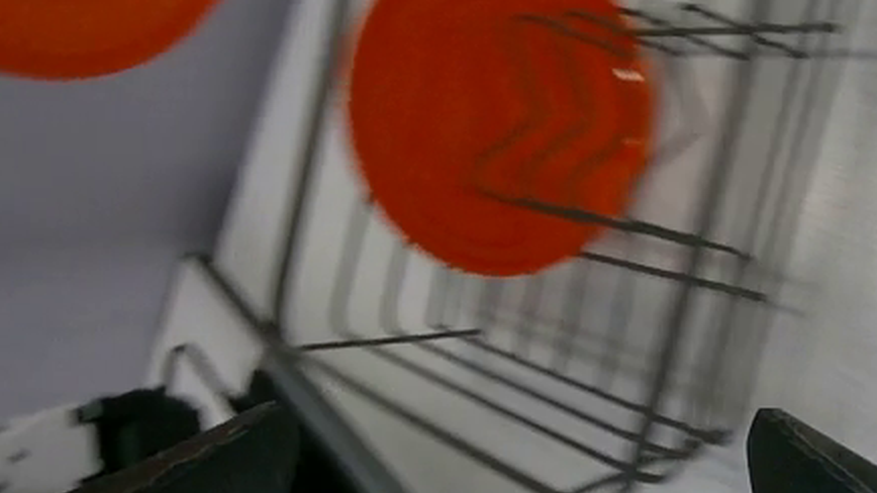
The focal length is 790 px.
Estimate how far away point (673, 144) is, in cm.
36.2
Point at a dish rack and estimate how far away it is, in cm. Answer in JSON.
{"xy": [582, 376], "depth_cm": 39.0}
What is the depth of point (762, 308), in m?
0.33
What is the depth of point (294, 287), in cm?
58.0
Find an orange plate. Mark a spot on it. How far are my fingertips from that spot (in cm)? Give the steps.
Where the fingertips would meet: pixel (508, 435), depth ~ 14.9 cm
Orange plate: pixel (479, 110), depth ~ 35.5 cm
Ahead = object depth - fingertip depth = 35.5 - 14.9 = 20.6 cm
Right of the fingertips ~ -2.1 cm
Down from the fingertips ~ -12.1 cm
Straight-line distance = sqrt(ahead**2 + right**2 + down**2) = sqrt(20.6**2 + (-2.1)**2 + (-12.1)**2) = 24.0 cm
